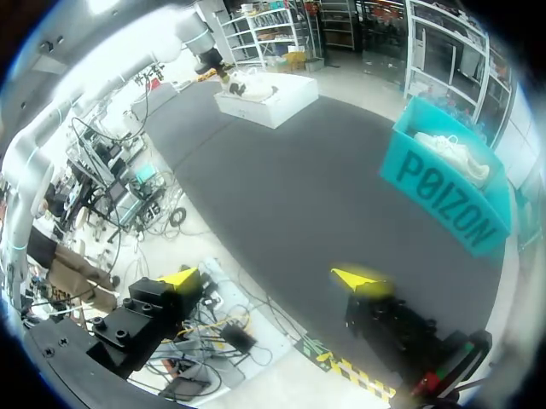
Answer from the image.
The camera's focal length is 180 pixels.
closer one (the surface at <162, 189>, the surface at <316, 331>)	The surface at <316, 331>.
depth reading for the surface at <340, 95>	6ft.
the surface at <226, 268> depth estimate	4ft.
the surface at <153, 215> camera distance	5ft.
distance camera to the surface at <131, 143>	9ft.
